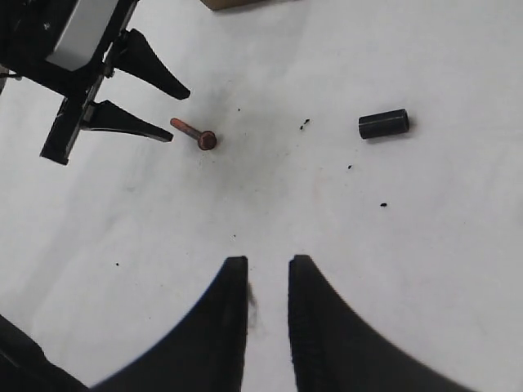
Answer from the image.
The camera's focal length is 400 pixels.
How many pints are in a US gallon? 8 pints
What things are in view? A bolt-like object, a black cylinder, small dark bits, black gripper parts, a brown object at the top edge
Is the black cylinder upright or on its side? On its side
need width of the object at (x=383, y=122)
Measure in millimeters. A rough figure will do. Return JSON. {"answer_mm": 18}
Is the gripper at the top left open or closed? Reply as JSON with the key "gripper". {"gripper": "open"}
